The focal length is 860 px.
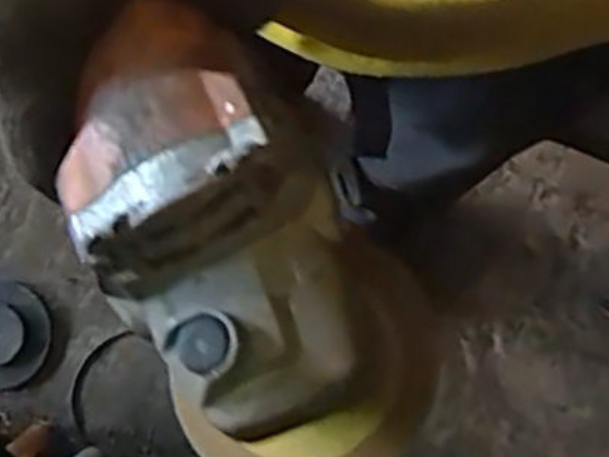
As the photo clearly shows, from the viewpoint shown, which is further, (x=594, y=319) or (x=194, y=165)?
(x=594, y=319)

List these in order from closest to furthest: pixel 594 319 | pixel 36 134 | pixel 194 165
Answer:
pixel 194 165
pixel 36 134
pixel 594 319

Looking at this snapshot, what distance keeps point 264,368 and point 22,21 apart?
0.118m

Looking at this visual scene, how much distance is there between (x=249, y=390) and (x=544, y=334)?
104.0 cm

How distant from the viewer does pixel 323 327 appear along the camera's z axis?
0.780 ft

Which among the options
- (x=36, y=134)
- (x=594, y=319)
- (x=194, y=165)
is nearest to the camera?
(x=194, y=165)

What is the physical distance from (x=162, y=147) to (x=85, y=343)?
0.985m

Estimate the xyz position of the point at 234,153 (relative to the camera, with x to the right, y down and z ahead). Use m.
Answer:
(-0.018, -0.019, 0.222)

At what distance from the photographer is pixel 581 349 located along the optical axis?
121.9 centimetres

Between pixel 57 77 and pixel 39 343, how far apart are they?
0.972 metres

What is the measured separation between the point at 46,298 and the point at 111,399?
16.7cm

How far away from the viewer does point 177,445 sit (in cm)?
114.7

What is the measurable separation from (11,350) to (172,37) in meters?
0.976

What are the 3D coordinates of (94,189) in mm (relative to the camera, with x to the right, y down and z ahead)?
(-58, -11, 234)

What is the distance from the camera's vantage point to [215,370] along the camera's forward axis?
22.8 centimetres

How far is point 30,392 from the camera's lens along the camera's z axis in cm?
116.2

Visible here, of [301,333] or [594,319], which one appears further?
[594,319]

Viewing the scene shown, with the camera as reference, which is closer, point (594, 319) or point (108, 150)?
point (108, 150)

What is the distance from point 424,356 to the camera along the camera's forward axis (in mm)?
280

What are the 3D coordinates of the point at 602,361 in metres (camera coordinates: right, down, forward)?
(0.403, 0.180, 1.216)

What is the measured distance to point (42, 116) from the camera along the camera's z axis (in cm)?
24.5

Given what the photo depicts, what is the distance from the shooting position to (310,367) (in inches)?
9.29

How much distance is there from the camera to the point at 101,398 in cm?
116.2
